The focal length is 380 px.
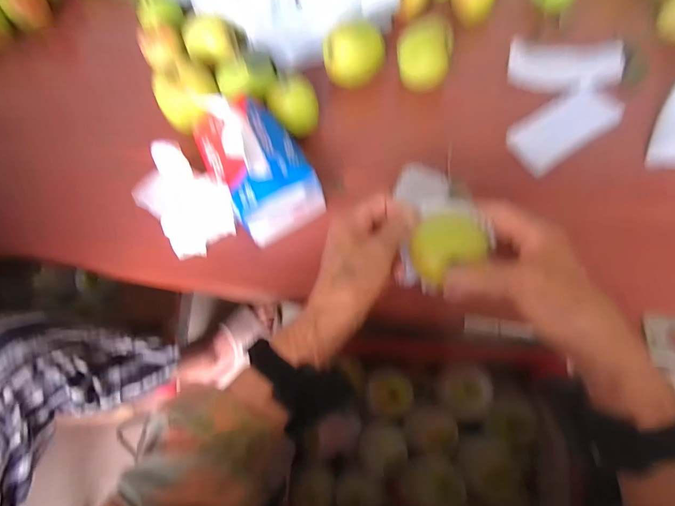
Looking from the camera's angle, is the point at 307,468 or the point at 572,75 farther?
the point at 307,468

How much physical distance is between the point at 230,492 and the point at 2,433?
0.26 meters

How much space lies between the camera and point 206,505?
0.768ft

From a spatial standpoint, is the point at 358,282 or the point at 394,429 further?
the point at 394,429

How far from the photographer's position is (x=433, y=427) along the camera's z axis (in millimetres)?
516

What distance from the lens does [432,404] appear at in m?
0.54

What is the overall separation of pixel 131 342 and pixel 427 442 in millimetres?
412

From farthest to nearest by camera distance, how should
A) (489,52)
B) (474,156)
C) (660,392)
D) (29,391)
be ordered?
1. (489,52)
2. (474,156)
3. (29,391)
4. (660,392)

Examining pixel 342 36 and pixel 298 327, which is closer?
pixel 298 327

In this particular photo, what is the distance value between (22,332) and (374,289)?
339 mm

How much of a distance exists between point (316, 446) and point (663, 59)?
66.1 cm

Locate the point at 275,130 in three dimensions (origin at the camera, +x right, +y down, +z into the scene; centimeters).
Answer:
(-6.9, -13.2, 43.1)

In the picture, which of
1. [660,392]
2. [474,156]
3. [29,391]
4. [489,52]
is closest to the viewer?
[660,392]

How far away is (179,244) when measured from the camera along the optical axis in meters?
0.42

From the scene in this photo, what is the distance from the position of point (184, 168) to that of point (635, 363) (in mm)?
426

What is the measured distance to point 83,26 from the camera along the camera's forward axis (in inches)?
27.26

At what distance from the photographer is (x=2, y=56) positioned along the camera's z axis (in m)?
0.62

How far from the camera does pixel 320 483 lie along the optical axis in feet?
1.82

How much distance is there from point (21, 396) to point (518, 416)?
587mm

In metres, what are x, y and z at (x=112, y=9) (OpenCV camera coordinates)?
(-0.401, -0.428, 0.712)

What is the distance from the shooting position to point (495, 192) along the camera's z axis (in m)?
0.43

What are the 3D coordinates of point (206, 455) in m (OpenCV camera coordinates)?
(-0.087, 0.136, 0.241)

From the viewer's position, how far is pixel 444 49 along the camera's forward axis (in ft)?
1.53
